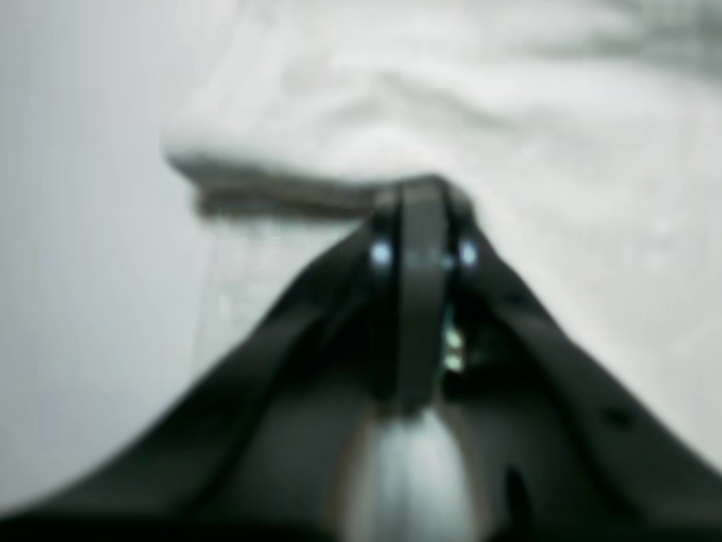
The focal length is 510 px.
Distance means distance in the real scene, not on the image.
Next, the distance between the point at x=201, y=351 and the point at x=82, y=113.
about 79 millimeters
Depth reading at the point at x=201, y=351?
about 133 millimeters
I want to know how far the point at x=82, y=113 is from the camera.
about 154 millimeters
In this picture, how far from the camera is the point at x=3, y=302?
about 157 millimeters
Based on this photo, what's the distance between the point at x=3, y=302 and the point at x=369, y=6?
about 132 millimeters
